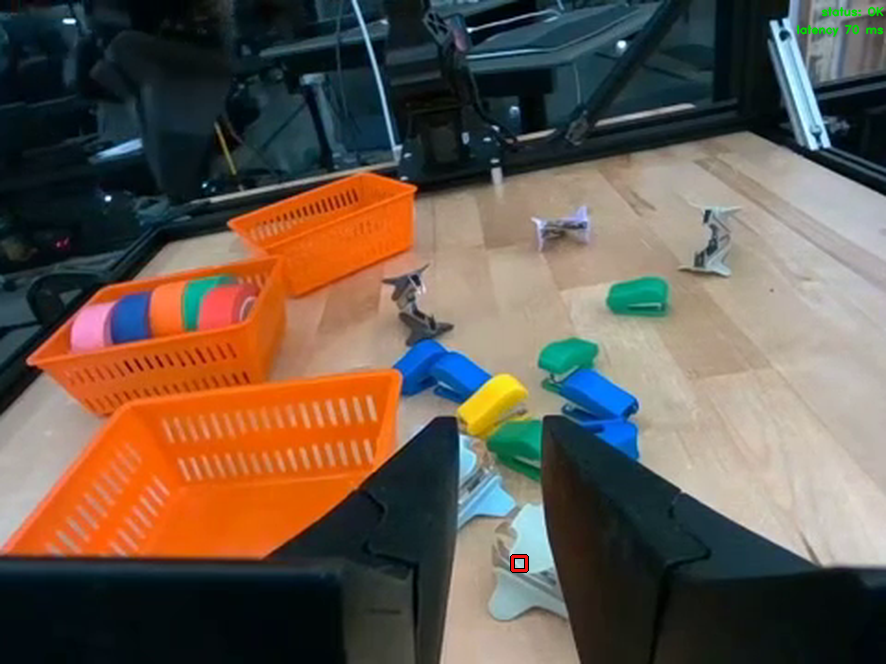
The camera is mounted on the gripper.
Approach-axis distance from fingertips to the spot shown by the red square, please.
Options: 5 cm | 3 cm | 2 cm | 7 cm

7 cm

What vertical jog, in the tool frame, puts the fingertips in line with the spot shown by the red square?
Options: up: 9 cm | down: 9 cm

down: 9 cm

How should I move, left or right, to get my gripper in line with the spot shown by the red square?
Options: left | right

right

